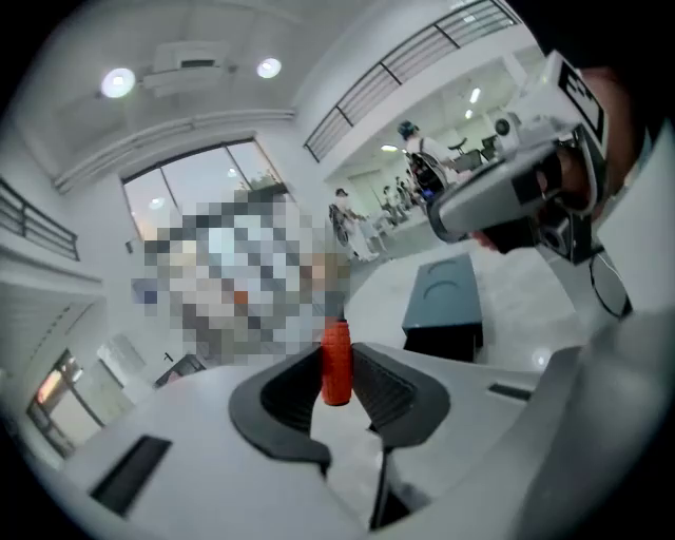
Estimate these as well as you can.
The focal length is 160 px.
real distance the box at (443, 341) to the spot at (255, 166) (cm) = 495.1
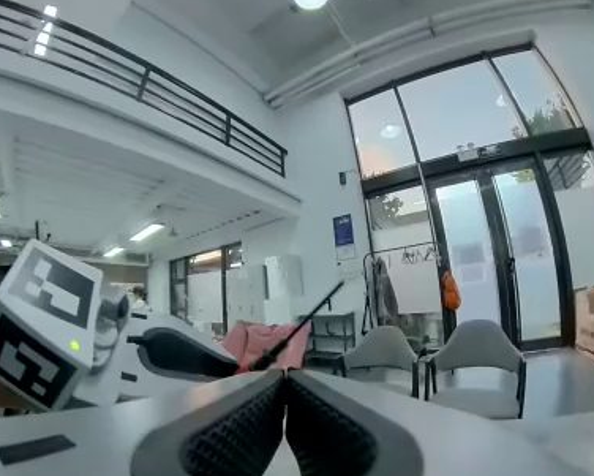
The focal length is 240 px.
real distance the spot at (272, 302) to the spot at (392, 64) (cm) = 425.2
